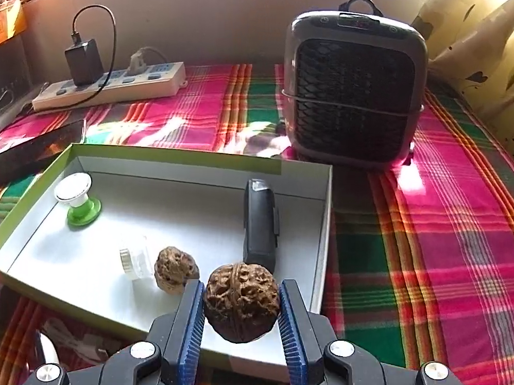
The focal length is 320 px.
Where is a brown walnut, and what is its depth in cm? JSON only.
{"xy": [241, 306], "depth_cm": 10.3}
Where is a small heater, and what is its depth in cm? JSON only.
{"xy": [356, 69], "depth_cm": 21.0}
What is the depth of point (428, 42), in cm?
37.5
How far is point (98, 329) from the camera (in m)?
0.175
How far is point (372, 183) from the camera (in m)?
0.259
